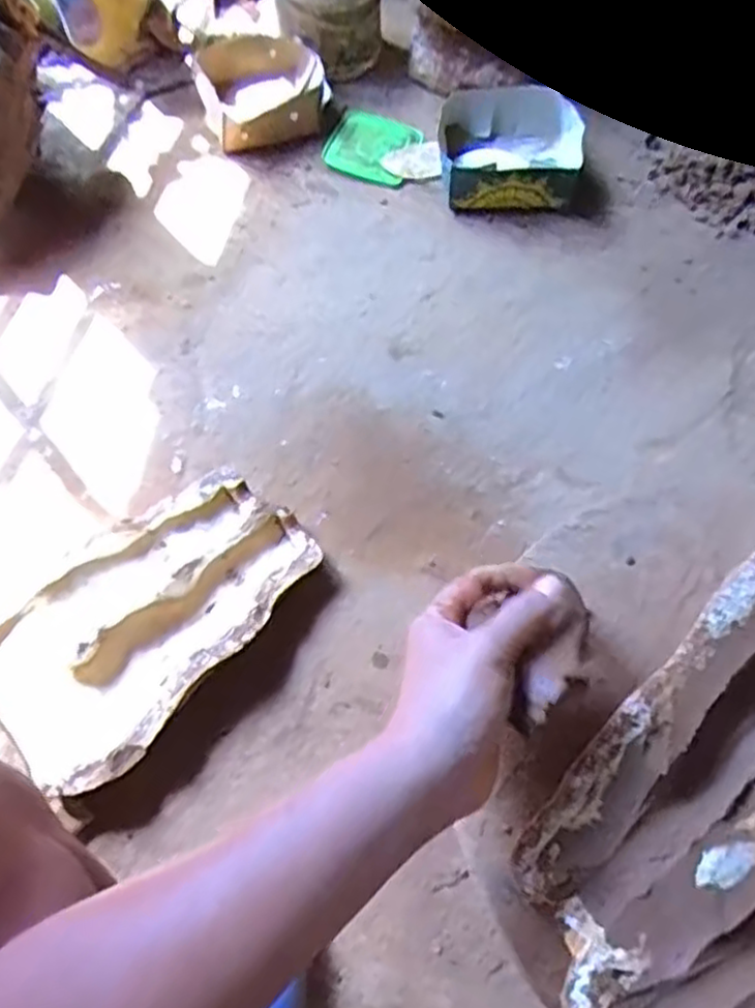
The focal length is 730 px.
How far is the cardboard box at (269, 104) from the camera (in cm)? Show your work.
Edge pixels: (195, 85), (327, 85)
Physical span ~ 20.7 cm
Apparent span = 327 - 195 = 132 px
Depth = focal length * physical span / apparent span = 730 * 20.7 / 132 = 114.5 cm
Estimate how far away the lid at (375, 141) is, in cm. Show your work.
Edge pixels: (322, 153), (403, 180)
Physical span ~ 13.3 cm
Apparent span = sqrt((403 - 322)**2 + (180 - 153)**2) = 85 px
Depth = focal length * physical span / apparent span = 730 * 13.3 / 85 = 114.2 cm
